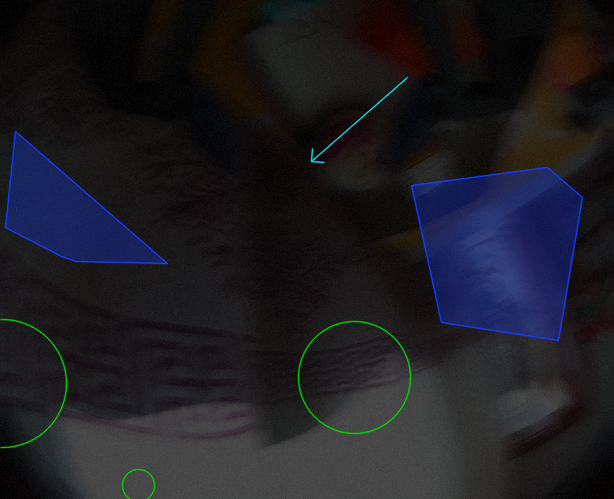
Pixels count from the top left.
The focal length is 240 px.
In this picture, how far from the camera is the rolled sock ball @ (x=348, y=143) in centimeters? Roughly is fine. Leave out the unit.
16
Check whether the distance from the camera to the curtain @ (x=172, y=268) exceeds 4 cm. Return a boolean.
True
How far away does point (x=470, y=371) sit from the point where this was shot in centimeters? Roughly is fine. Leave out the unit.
42
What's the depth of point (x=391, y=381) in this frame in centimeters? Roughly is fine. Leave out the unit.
19
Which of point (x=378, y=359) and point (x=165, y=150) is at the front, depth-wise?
point (x=165, y=150)
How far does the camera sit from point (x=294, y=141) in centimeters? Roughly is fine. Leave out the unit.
15
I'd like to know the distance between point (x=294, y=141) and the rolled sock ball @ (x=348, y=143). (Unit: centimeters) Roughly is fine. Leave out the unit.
4
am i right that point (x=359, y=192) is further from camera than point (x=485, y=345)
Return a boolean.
False
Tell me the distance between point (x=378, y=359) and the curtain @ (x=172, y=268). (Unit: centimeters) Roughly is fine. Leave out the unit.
20
